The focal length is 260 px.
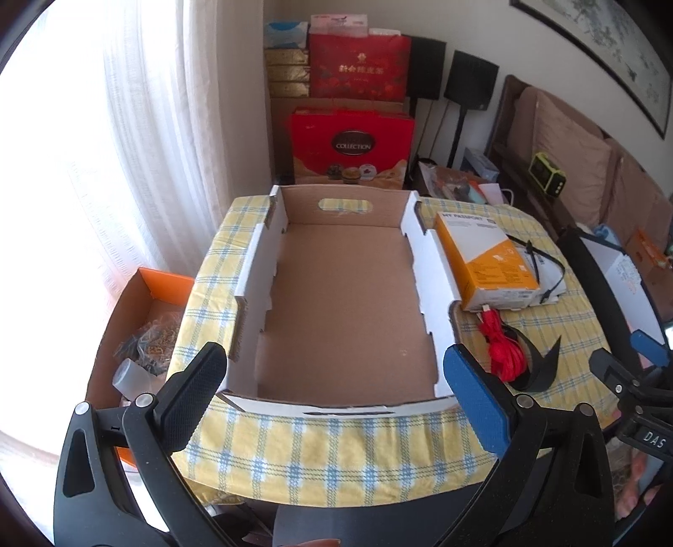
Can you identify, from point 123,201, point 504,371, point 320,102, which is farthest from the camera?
point 320,102

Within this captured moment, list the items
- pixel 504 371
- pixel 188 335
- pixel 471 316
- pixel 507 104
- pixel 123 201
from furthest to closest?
pixel 507 104 > pixel 123 201 > pixel 471 316 > pixel 188 335 > pixel 504 371

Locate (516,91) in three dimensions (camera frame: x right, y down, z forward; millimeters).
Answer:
(804, -803, 726)

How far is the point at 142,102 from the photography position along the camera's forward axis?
0.22 metres

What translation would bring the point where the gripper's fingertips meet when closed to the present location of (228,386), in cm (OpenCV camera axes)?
(-6.9, 3.9, 1.7)

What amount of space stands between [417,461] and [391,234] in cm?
27.1

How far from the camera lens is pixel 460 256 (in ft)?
0.87

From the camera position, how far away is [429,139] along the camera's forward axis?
39.09 inches

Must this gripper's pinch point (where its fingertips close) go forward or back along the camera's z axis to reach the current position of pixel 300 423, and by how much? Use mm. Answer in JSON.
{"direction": "forward", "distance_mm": 58}

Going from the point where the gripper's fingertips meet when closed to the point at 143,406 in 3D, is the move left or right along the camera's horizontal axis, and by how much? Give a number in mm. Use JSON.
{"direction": "left", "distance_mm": 60}

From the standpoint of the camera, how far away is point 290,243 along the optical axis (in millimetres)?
323

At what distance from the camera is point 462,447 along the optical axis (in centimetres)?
16.8

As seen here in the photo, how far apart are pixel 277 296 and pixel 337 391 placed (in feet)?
0.38

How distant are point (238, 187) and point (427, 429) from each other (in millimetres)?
494

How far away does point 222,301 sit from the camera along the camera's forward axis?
0.27 metres

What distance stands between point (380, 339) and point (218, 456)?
18.3cm

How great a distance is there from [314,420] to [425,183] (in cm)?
70.2

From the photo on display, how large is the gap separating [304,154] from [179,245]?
0.40 metres

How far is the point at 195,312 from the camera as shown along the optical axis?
0.26 m

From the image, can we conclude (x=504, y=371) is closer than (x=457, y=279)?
Yes

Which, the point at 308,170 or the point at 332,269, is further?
the point at 308,170

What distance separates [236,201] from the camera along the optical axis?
1.283 ft

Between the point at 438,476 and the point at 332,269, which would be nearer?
the point at 438,476

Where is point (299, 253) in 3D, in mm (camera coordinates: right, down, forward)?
(-42, -23, 312)

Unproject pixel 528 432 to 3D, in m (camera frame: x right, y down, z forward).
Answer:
(0.056, 0.046, 0.048)

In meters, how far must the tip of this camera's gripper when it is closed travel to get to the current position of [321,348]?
0.11

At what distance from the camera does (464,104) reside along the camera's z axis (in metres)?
0.74
